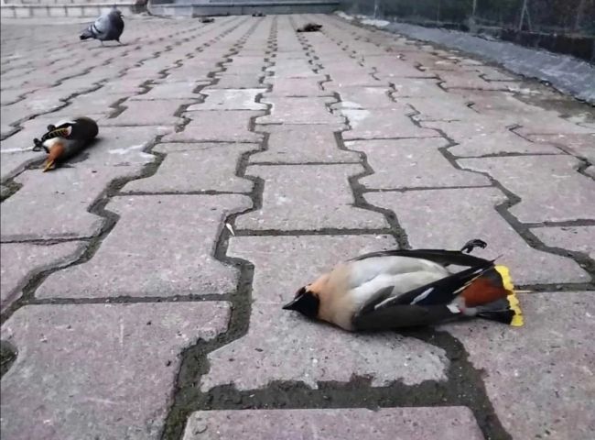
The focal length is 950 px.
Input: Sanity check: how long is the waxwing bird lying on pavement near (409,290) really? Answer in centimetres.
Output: 20.4 centimeters
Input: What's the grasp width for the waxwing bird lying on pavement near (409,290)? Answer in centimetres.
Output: 6.5 centimeters
